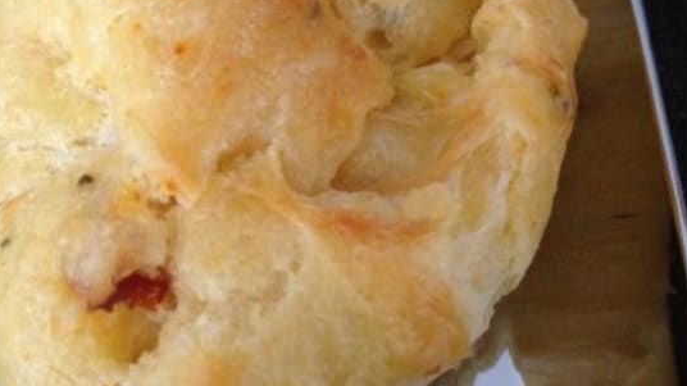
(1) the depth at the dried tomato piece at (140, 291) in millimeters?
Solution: 275 mm from the camera.
